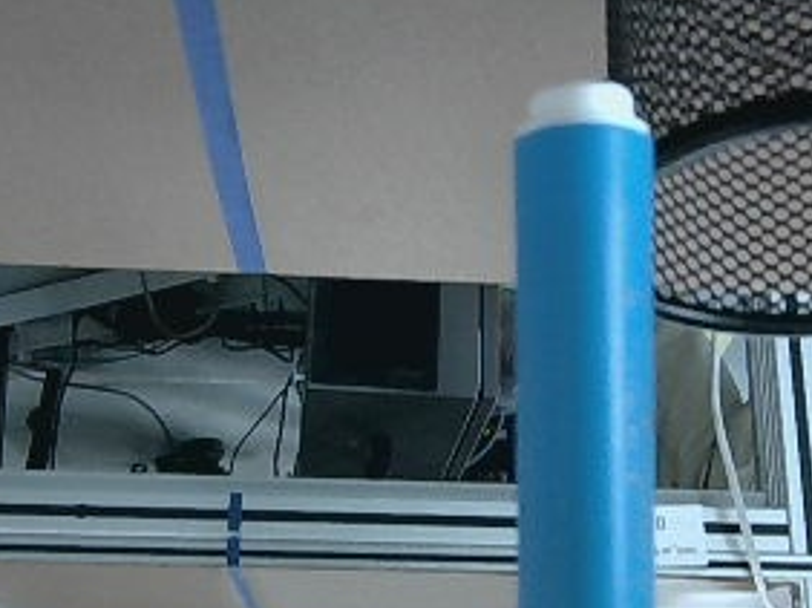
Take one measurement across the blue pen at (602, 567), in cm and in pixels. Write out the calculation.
Real size ≈ 1.4 cm
Opposite edges: (519, 568), (654, 567)
Size in the image = sqrt((654 - 519)^2 + (568 - 567)^2) = 135 px
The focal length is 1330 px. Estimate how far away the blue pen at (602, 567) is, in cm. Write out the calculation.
Depth = focal length * real size / size in the image = 1330 * 1.4 / 135 = 13.8 cm
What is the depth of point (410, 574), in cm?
108.4
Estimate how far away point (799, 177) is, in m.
0.266
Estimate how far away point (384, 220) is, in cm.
45.0
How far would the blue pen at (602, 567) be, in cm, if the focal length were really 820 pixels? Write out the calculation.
Depth = focal length * real size / size in the image = 820 * 1.4 / 135 = 8.5 cm
